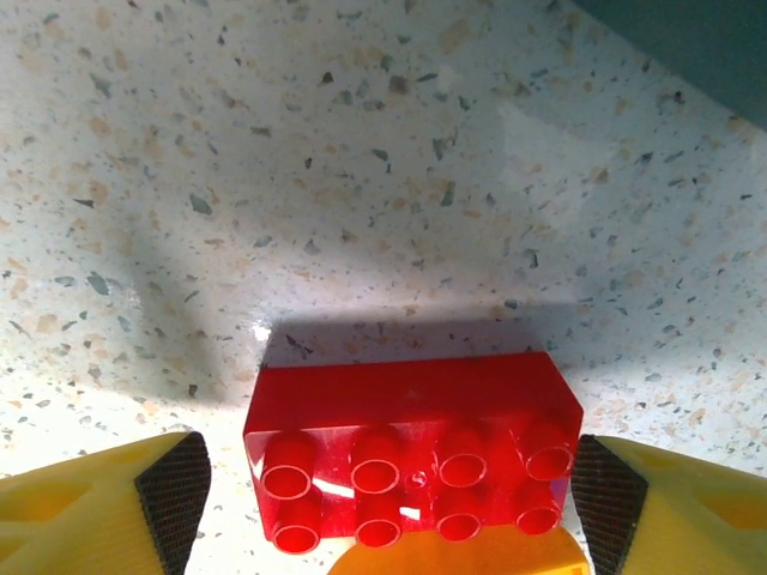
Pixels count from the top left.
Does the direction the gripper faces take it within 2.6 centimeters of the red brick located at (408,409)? yes
